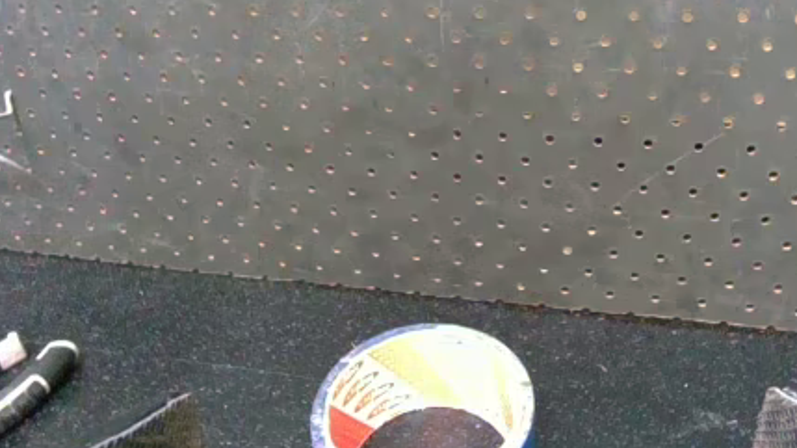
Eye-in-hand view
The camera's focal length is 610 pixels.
Carrying the pegboard at pixel x=699, y=106 to the tape roll means a horizontal move to the left in the frame.
The way the pegboard at pixel x=699, y=106 must go, vertically in the frame, to land at the tape roll is down.
